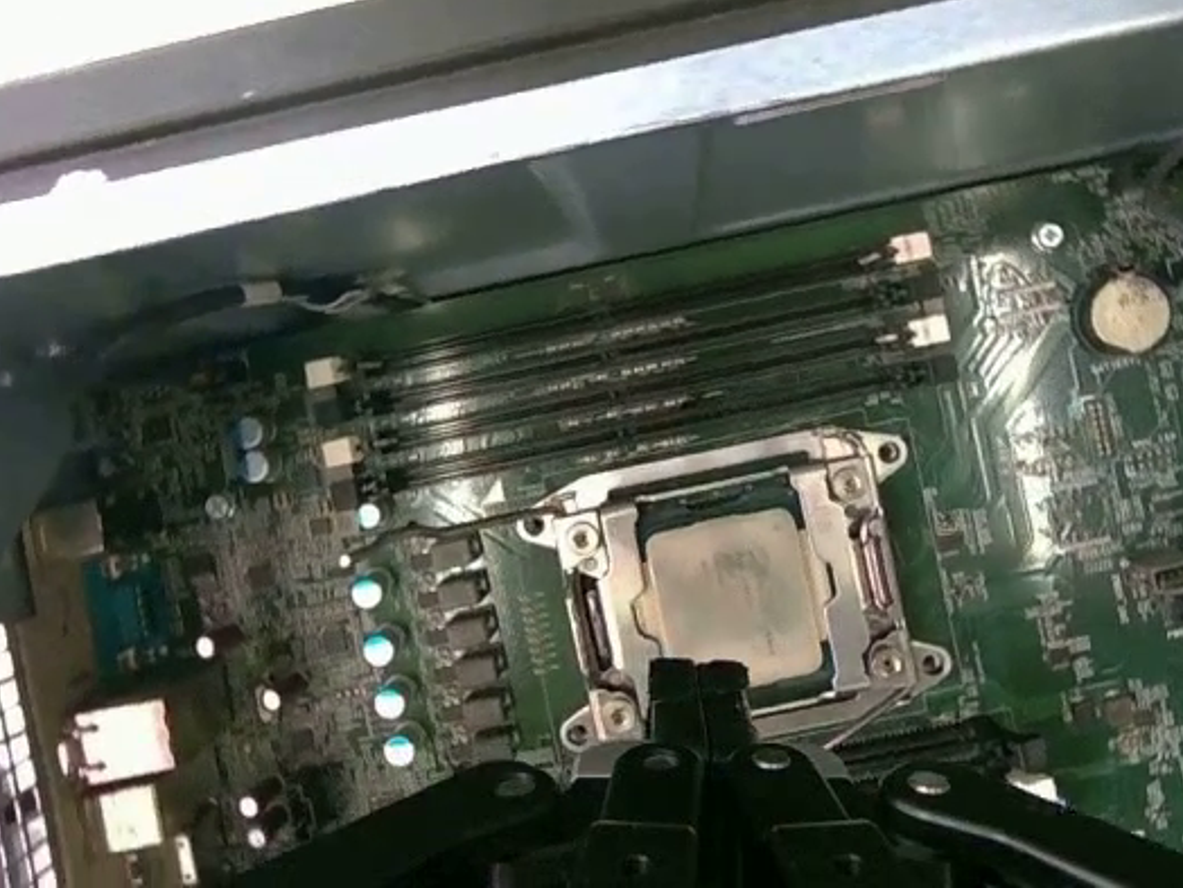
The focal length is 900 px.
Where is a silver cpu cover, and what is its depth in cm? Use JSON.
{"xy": [746, 550], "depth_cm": 22.5}
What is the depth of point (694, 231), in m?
0.216
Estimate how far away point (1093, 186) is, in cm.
23.1
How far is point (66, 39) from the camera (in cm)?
26.3
